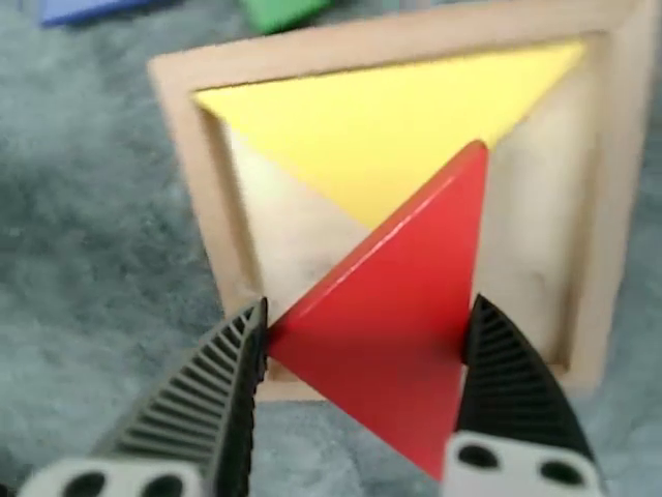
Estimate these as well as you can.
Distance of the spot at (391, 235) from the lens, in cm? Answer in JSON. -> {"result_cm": 10.9}
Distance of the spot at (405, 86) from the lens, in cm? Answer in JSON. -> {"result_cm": 12.3}
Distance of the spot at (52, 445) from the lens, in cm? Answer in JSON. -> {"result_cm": 21.0}
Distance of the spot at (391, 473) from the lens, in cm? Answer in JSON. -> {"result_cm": 20.3}
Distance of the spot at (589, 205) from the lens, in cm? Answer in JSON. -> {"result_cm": 13.9}
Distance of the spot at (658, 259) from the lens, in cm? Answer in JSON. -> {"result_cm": 14.9}
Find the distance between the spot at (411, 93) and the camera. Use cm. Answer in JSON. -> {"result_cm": 12.3}
